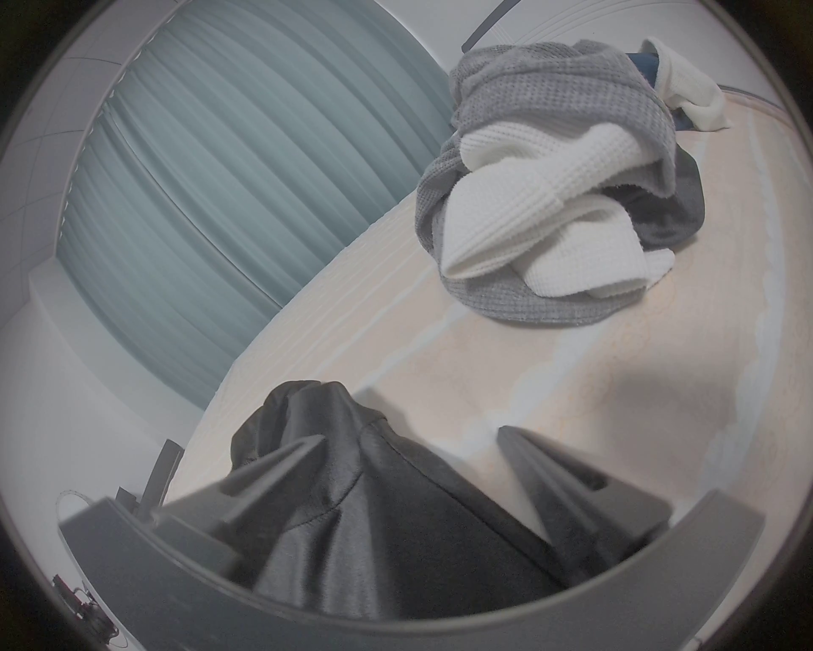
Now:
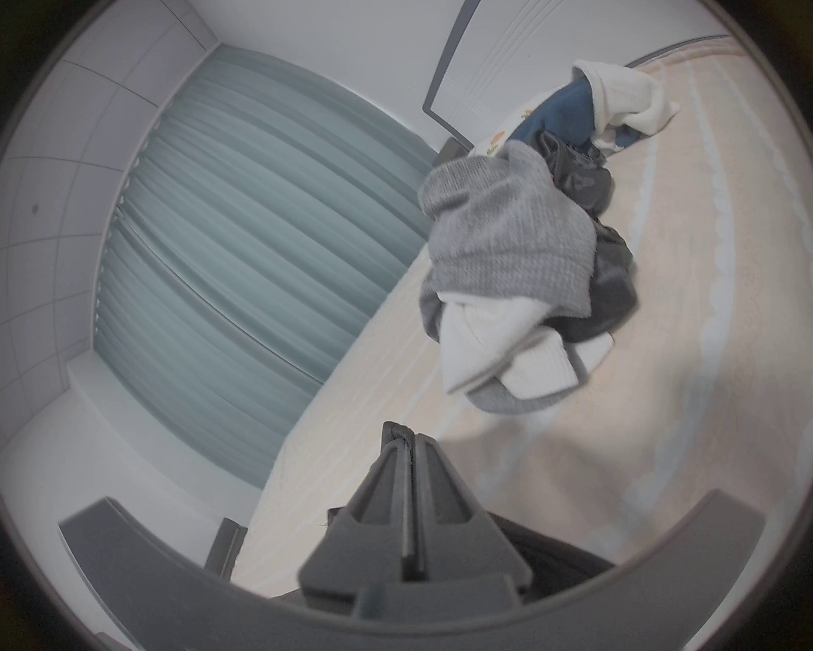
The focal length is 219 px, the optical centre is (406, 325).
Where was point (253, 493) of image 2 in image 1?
[197, 414]
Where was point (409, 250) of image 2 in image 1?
[404, 188]
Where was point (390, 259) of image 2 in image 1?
[382, 192]
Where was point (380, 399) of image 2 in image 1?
[339, 316]
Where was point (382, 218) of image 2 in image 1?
[384, 145]
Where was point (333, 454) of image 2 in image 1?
[274, 374]
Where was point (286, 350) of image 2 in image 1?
[250, 267]
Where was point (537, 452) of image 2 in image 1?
[574, 384]
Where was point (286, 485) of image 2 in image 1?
[224, 406]
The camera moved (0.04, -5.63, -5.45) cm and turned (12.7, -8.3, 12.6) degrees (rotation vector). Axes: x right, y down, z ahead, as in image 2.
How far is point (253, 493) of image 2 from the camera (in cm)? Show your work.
Same point in image 1: (197, 414)
Lens distortion: too large to triangulate
Estimated depth: about 160.9 cm
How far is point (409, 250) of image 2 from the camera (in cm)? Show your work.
Same point in image 1: (404, 188)
Lens distortion: too large to triangulate
Estimated depth: about 131.7 cm
